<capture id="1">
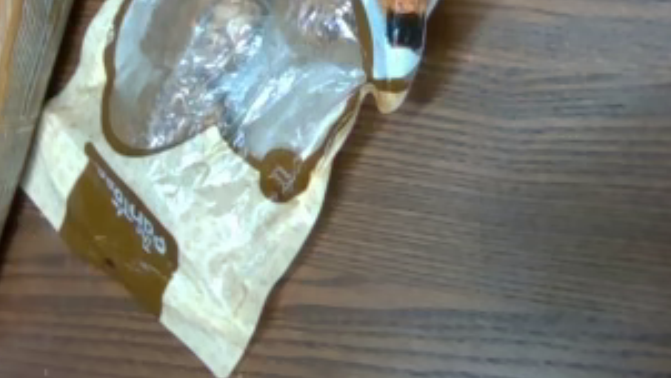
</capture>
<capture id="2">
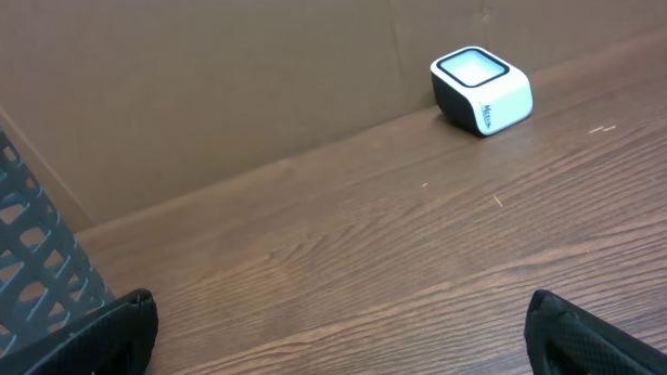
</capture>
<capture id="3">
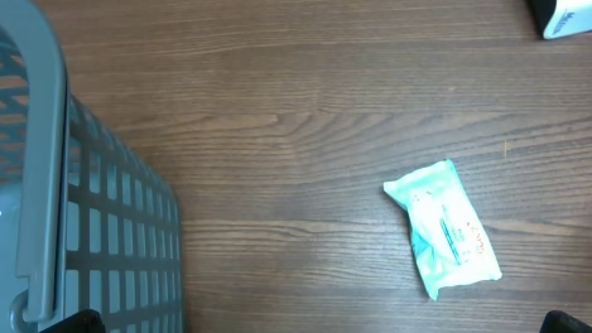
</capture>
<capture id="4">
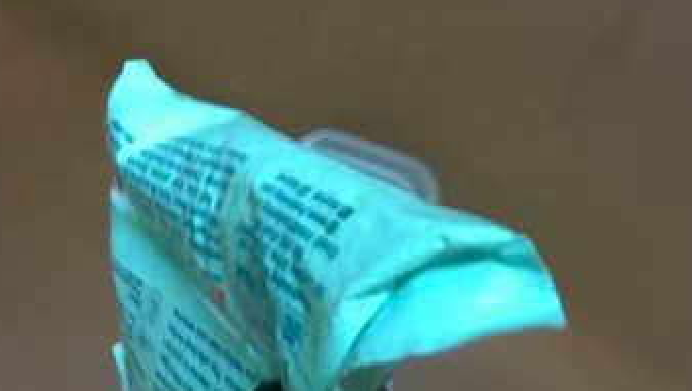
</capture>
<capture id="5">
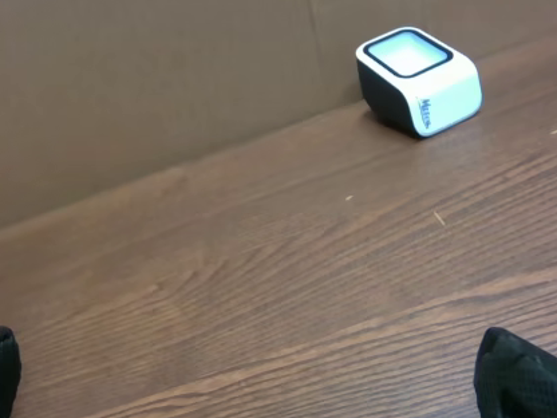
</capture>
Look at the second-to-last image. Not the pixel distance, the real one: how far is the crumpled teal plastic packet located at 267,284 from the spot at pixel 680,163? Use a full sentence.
A string stretched from the crumpled teal plastic packet located at 267,284 to the spot at pixel 680,163 would measure 32.1 cm.

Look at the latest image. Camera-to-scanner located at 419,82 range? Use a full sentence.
The distance from the camera to the scanner located at 419,82 is 46.9 cm.

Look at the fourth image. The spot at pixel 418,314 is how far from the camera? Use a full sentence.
The distance between the lens and the spot at pixel 418,314 is 7.8 cm.

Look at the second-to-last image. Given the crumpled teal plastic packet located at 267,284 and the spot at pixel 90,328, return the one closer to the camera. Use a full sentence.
Comparing the crumpled teal plastic packet located at 267,284 with the spot at pixel 90,328, the nearer to the camera is the crumpled teal plastic packet located at 267,284.

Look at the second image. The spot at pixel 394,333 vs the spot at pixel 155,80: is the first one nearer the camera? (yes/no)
Yes.

